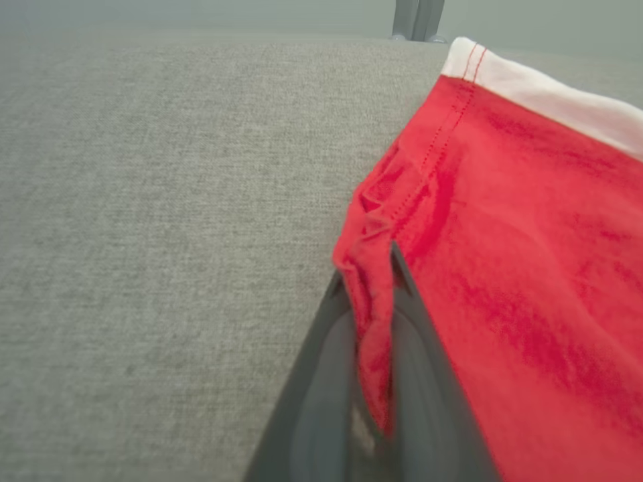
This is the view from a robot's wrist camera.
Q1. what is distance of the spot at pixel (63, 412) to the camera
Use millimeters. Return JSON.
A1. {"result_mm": 87}

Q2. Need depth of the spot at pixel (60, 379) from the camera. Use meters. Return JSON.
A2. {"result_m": 0.092}

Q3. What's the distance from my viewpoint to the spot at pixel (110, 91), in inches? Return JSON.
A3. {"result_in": 6.5}

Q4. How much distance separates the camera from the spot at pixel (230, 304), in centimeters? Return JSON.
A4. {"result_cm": 10.1}

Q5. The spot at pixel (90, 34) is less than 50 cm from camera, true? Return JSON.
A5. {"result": true}

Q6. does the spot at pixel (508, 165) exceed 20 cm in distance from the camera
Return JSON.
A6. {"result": false}

